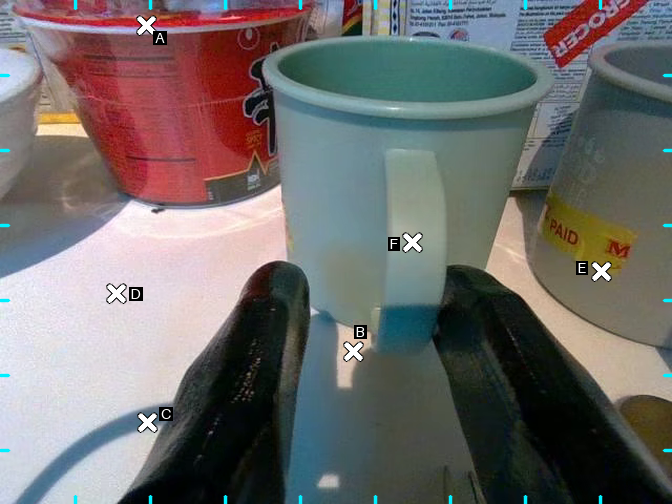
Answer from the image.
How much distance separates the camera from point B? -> 134 millimeters
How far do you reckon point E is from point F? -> 93 millimeters
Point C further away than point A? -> No
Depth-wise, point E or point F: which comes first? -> Point F
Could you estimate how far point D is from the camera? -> 156 millimeters
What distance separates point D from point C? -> 59 millimeters
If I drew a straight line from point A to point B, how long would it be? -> 135 millimeters
